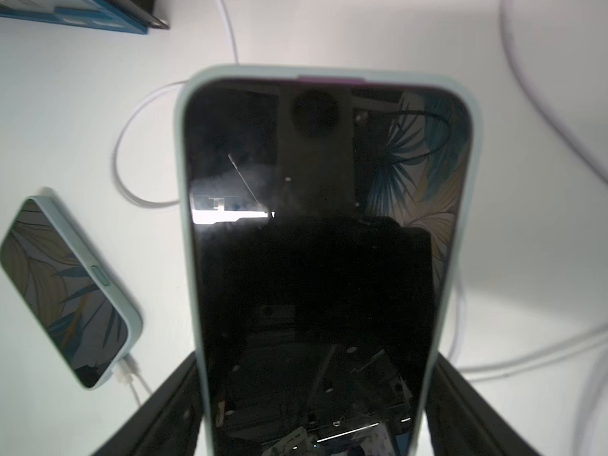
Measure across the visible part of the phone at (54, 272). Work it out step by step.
Real size ≈ 14.8 cm
Edges: (15, 216), (117, 360)
Apparent size = sqrt((117 - 15)^2 + (360 - 216)^2) = 176 px
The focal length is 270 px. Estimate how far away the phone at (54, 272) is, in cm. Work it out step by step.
Distance from the camera = focal length * real size / apparent size = 270 * 14.8 / 176 = 22.7 cm
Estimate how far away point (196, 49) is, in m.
0.20
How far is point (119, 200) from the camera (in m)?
0.22
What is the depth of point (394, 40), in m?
0.16
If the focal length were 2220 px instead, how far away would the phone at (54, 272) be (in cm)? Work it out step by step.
Distance from the camera = focal length * real size / apparent size = 2220 * 14.8 / 176 = 186.7 cm
